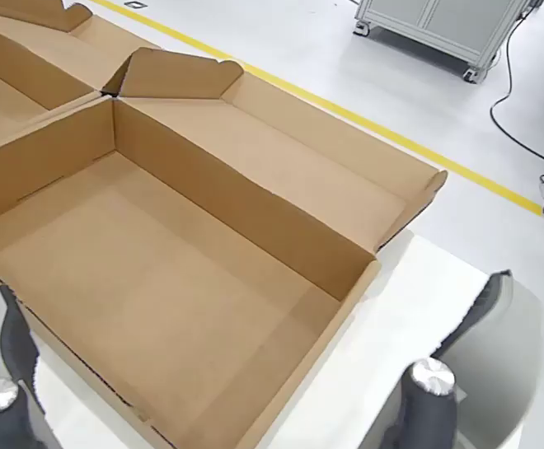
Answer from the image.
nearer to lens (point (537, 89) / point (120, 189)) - Point (120, 189).
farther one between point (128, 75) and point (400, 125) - Point (400, 125).
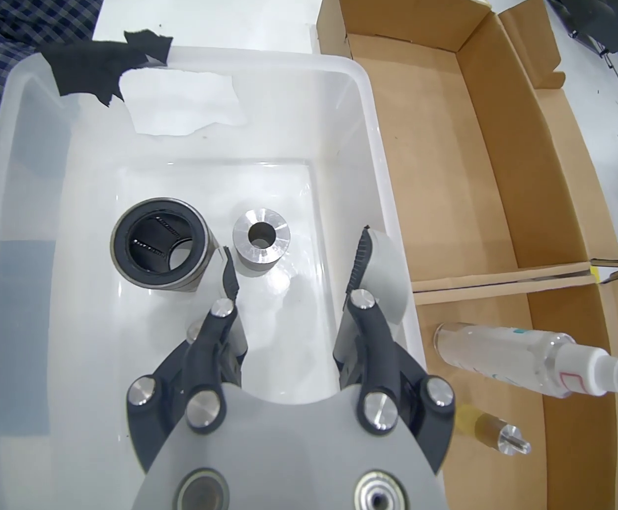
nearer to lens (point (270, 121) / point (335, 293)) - Point (270, 121).
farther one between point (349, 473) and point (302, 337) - Point (302, 337).
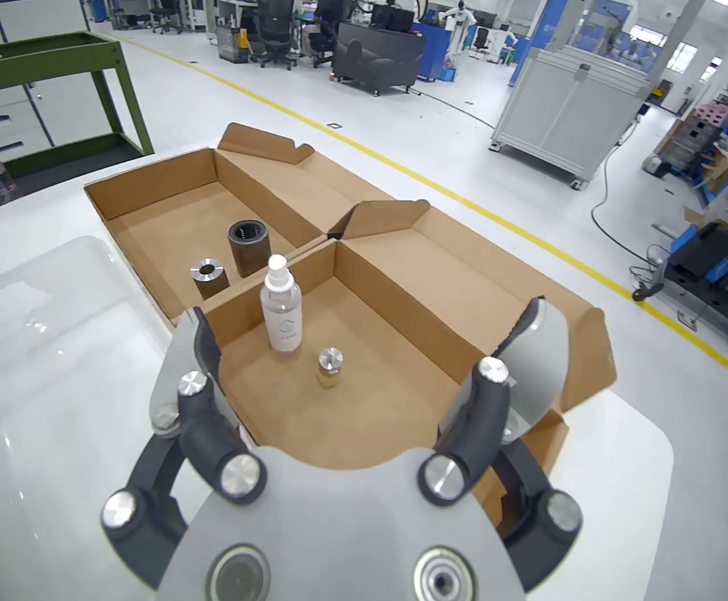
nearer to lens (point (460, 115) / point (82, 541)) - Point (82, 541).
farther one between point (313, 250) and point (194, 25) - Point (194, 25).
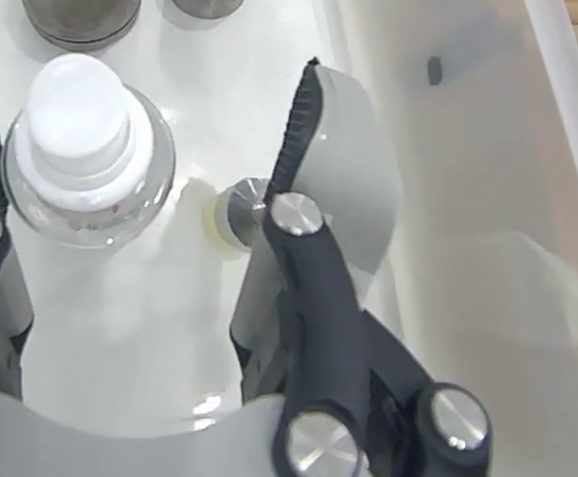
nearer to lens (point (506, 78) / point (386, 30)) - Point (506, 78).
